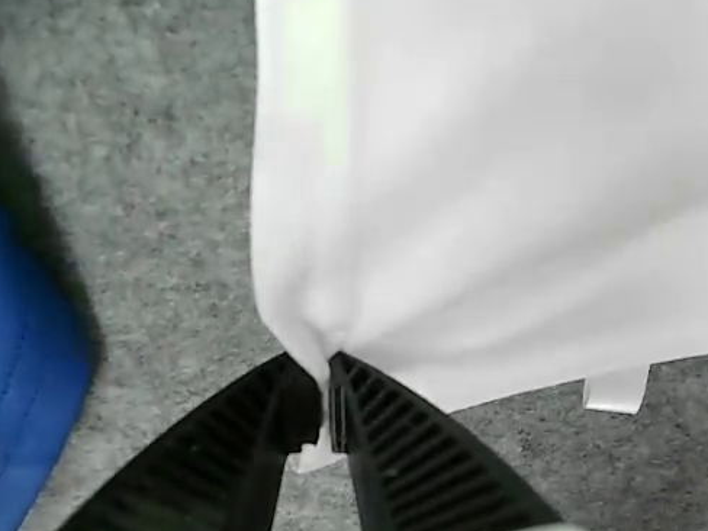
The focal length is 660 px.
| the white shirt @ (528, 145) z-depth | 12.0 centimetres |
| the surface at (511, 67) z-depth | 11.2 centimetres |
| which nearer the surface at (102, 514) or the surface at (576, 451) | the surface at (102, 514) |
| depth order the surface at (372, 409) vs the surface at (116, 192) - farther | the surface at (116, 192) |
| camera-to-surface at (346, 57) distance | 10.9 centimetres |
| depth reading for the surface at (248, 173) | 12.7 centimetres |
